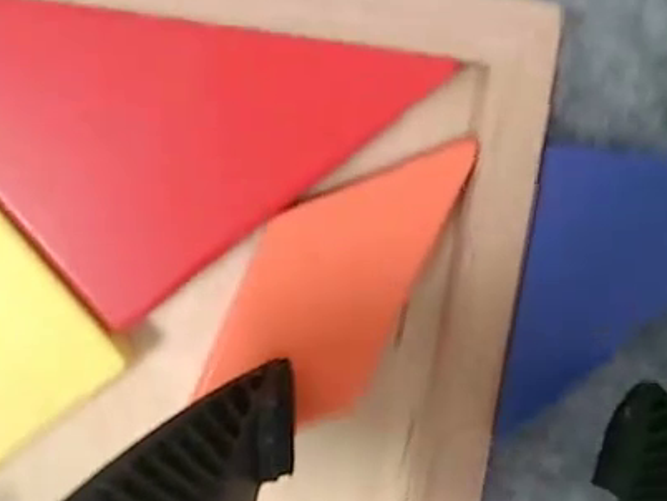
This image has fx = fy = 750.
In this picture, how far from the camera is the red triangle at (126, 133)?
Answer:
11.5 cm
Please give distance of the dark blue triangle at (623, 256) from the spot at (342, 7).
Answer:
6.1 cm
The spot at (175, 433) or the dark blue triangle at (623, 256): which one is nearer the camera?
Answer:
The spot at (175, 433)
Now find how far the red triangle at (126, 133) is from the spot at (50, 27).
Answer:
1.9 cm
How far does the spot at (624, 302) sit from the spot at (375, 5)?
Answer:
6.3 cm
